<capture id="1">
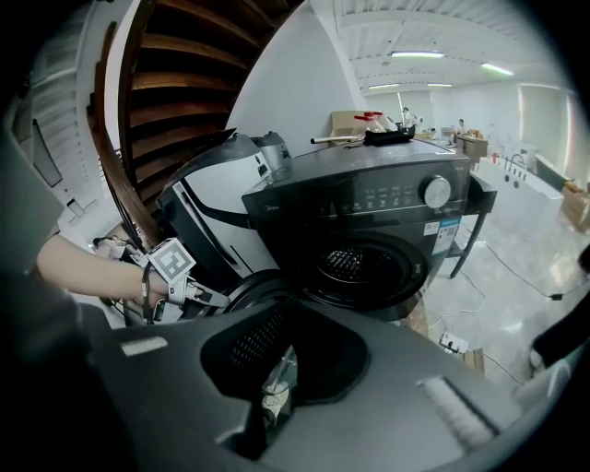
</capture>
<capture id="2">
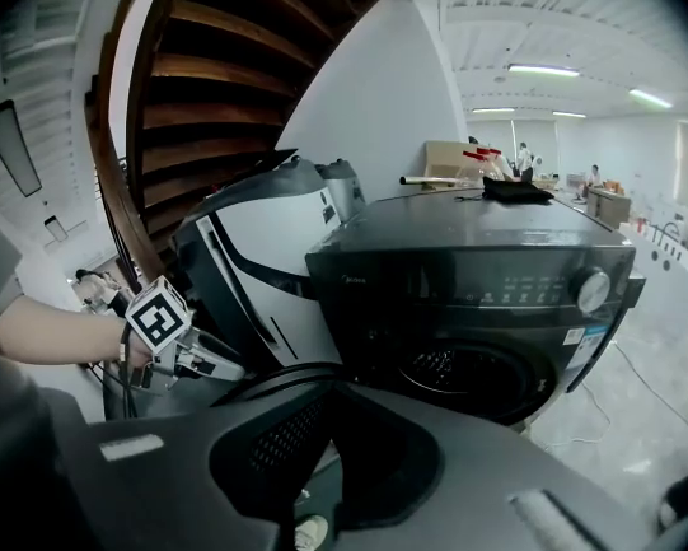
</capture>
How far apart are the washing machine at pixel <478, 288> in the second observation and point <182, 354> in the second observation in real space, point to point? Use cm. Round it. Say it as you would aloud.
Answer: forty-two centimetres
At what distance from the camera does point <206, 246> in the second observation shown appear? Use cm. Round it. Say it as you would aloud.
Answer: fifty-nine centimetres
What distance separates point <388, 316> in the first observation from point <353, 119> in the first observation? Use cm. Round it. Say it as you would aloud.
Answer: one hundred sixty-two centimetres
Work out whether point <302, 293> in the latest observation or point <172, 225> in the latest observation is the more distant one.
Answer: point <172, 225> in the latest observation
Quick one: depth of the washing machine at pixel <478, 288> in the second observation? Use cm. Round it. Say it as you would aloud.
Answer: twenty-four centimetres
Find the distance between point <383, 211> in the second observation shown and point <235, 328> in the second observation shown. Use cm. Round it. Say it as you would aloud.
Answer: seventy-six centimetres
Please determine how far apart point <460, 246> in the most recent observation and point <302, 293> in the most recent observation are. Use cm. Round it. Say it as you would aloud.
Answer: fifty-one centimetres
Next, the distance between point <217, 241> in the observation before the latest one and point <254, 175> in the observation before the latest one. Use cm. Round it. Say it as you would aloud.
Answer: forty centimetres
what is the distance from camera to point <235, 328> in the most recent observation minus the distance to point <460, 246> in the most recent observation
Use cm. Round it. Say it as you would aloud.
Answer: fifty-three centimetres
